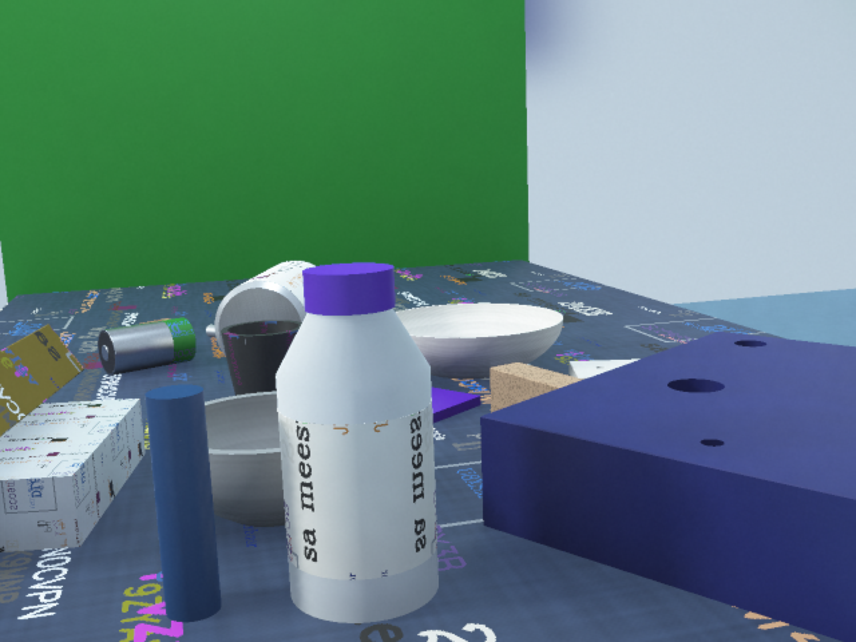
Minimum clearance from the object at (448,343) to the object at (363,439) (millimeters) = 236
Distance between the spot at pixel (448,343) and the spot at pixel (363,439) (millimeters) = 289
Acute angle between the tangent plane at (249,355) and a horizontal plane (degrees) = 82
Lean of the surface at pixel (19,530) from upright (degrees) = 0
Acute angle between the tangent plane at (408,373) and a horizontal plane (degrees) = 61
